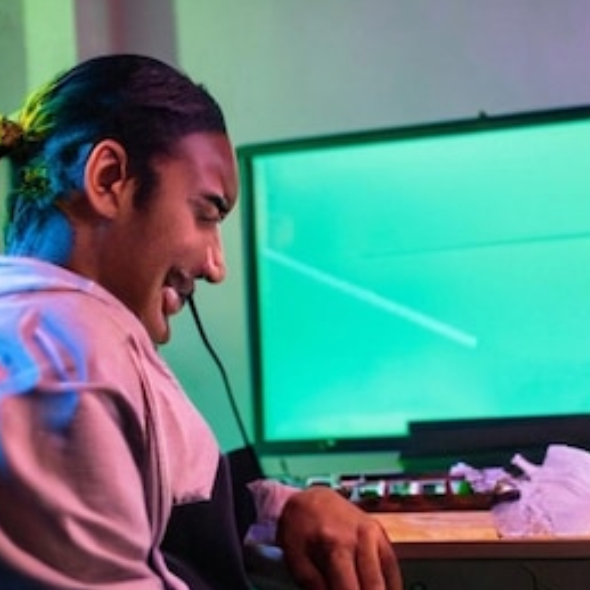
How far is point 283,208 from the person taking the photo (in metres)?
1.88

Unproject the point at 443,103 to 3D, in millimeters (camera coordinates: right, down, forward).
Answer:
(249, -320, 2091)

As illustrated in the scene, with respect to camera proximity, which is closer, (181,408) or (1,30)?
(181,408)

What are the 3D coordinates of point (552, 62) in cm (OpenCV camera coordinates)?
(42, -38, 203)

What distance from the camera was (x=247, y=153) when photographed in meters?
1.89

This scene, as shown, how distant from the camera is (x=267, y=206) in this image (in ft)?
6.19

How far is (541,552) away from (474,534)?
0.08m

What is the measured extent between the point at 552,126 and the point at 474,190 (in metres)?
0.14

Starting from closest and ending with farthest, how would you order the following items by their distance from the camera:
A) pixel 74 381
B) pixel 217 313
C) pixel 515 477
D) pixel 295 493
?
pixel 74 381 < pixel 295 493 < pixel 515 477 < pixel 217 313

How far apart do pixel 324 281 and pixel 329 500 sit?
0.65 metres

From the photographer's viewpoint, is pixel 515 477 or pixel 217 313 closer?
pixel 515 477

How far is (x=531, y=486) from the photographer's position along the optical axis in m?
1.42

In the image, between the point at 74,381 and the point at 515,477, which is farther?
the point at 515,477

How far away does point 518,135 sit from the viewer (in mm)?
1766

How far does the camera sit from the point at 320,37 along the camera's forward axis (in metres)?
2.17

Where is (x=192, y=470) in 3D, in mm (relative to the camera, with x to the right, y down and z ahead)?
(-84, 146, 1046)

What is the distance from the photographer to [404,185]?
1.82m

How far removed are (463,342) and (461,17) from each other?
0.62 metres

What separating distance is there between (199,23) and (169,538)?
1.38 meters

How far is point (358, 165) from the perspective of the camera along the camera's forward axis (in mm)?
1845

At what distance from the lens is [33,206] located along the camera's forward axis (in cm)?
113

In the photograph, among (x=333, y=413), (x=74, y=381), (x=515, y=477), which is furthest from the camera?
(x=333, y=413)

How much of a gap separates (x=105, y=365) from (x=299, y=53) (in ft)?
4.51
